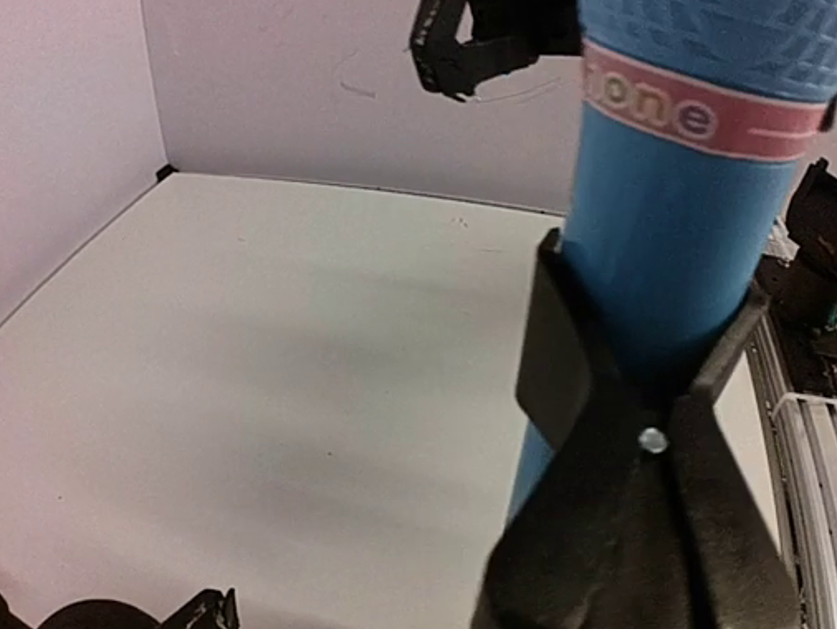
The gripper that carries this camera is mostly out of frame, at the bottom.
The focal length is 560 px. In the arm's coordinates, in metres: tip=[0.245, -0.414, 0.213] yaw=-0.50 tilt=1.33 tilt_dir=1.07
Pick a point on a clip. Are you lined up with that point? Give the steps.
Clip: at (634, 510)
Where the gripper would land if it went straight down: below the picture
Error right in the picture ≈ 0.021 m
Error up in the picture ≈ -0.002 m
Picture right, in the arm's axes = (cos(yaw), sin(yaw)) = (cos(-0.50), sin(-0.50)) = (0.878, -0.479)
Picture up, in the arm's axes = (-sin(yaw), cos(yaw)) = (0.479, 0.878)
Move = error right * picture right + error up * picture up = 0.021 * (0.878, -0.479) + (-0.002) * (0.479, 0.878) = (0.017, -0.012) m
New position = tip + move = (0.245, -0.414) + (0.017, -0.012) = (0.262, -0.426) m
Distance to move = sqrt(0.017^2 + (-0.012)^2) = 0.021 m
Lined up (within 0.02 m)? 0.021 >= 0.02, so no
